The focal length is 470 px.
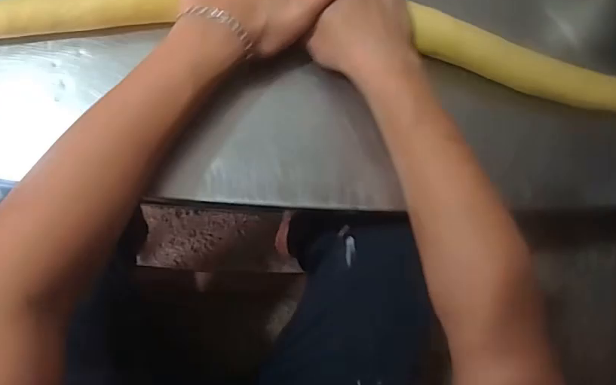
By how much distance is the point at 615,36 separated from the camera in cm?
60.2

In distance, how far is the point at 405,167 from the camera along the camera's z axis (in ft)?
1.242

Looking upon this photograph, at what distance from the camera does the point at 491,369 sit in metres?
0.319

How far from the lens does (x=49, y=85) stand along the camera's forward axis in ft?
1.171

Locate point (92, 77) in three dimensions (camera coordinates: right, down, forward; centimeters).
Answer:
(-19.0, -9.9, 36.8)

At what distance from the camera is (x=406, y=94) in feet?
1.198

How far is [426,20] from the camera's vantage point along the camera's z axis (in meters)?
0.419

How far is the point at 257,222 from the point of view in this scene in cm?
117.9

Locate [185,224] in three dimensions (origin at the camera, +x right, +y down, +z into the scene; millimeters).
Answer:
(-299, 83, 1122)

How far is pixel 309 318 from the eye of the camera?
1.707 feet

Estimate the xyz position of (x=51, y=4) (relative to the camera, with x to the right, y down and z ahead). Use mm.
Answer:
(-224, -162, 339)

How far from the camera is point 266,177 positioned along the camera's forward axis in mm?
394
